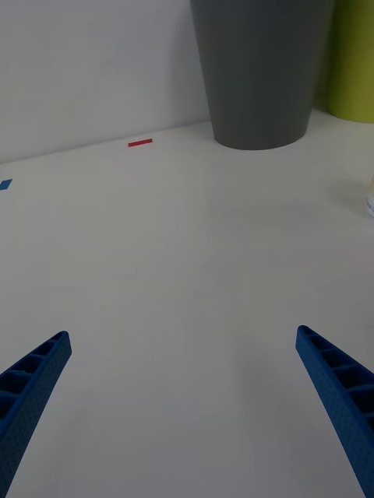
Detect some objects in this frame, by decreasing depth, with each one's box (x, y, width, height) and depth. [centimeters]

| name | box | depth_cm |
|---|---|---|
| yellow-green bucket | [327, 0, 47, 123] | 47.7 |
| dark gray bucket | [192, 0, 141, 149] | 38.9 |

